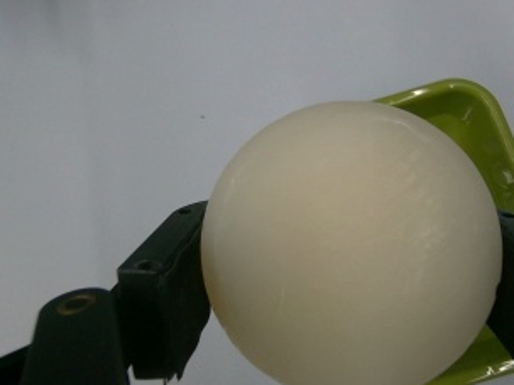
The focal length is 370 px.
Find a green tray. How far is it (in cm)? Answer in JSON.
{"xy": [452, 102], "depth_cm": 18.0}
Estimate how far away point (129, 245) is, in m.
0.208
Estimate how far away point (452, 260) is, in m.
0.073
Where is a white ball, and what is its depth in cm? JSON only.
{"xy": [352, 235], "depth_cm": 7.1}
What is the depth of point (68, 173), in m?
0.221
